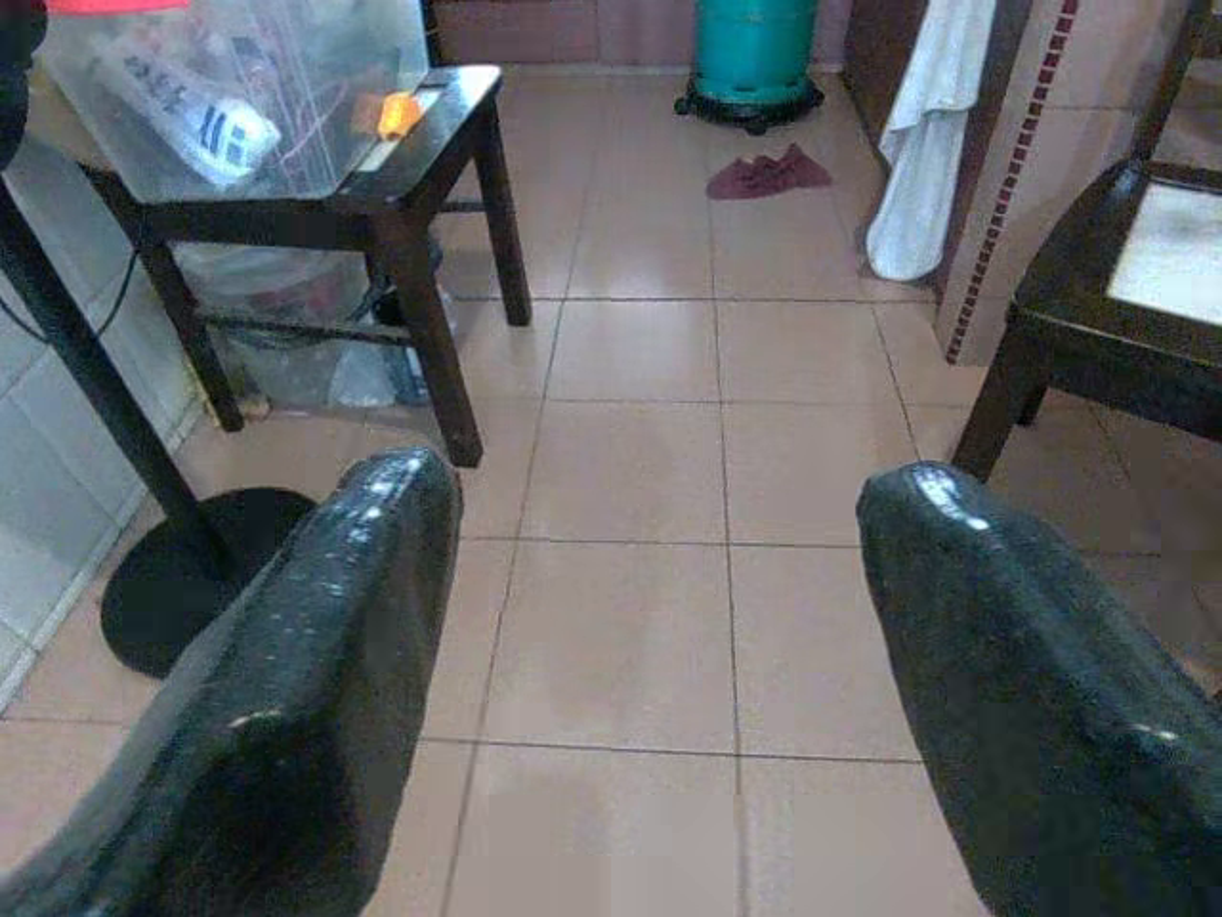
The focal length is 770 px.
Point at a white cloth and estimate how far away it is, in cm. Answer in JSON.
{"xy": [923, 134], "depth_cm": 117.6}
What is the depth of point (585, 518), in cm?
102.6
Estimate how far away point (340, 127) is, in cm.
82.5
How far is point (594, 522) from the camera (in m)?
1.020
